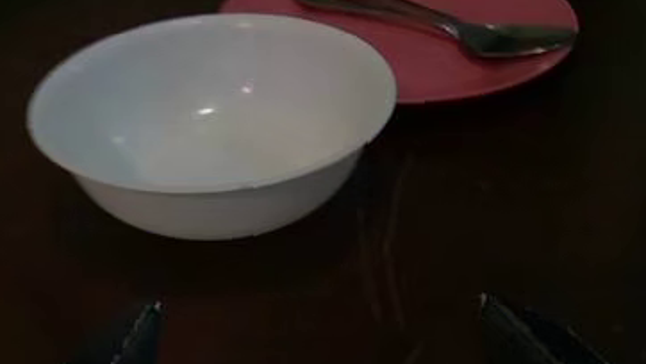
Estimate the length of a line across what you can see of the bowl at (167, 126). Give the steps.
Real size: about 14.8 cm
Edges: (29, 126), (380, 126)
Size in pixels = 380 - 29 = 351 px
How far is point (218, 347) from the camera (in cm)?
27.6
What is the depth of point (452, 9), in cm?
47.7
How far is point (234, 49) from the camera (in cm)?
38.6
